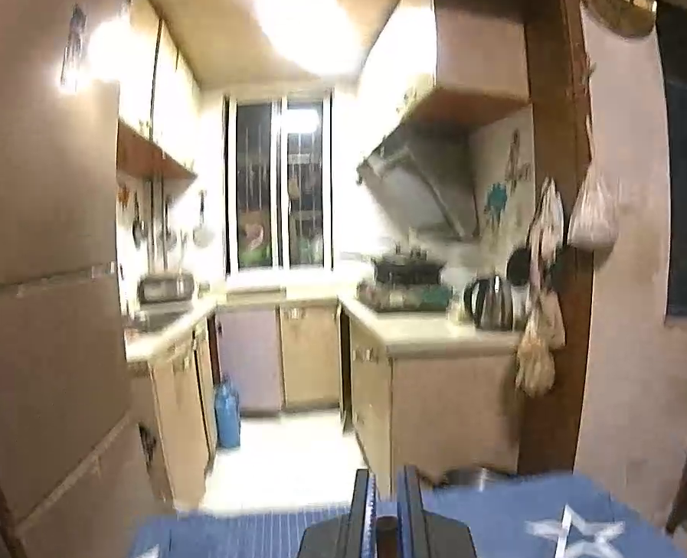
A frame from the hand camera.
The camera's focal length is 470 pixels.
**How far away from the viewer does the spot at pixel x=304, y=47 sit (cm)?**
265.8 cm

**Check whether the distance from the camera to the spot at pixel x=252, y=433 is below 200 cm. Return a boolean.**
false

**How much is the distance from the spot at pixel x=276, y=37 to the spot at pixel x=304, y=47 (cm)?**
21.1 cm

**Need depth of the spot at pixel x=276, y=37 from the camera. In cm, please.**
250.8 cm

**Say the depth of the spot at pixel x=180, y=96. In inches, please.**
99.8 in

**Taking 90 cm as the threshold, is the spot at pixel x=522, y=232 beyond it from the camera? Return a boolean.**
true

